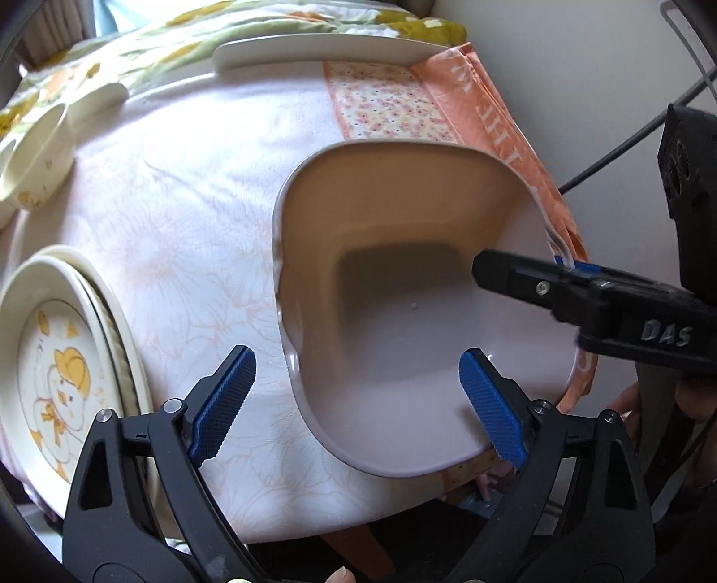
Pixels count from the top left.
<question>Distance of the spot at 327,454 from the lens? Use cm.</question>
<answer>About 13.2 centimeters.</answer>
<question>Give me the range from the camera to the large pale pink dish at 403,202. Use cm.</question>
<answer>About 14.7 centimeters.</answer>
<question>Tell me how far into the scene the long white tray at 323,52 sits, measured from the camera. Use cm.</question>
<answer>About 20.8 centimeters.</answer>
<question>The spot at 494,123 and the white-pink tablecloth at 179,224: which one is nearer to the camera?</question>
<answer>The white-pink tablecloth at 179,224.</answer>
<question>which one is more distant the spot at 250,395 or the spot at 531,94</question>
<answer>The spot at 531,94.</answer>
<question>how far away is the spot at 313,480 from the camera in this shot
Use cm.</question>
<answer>About 12.4 centimeters.</answer>
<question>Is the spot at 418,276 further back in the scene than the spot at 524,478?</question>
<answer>Yep.</answer>
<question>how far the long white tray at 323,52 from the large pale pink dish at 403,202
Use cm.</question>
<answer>About 20.4 centimeters.</answer>
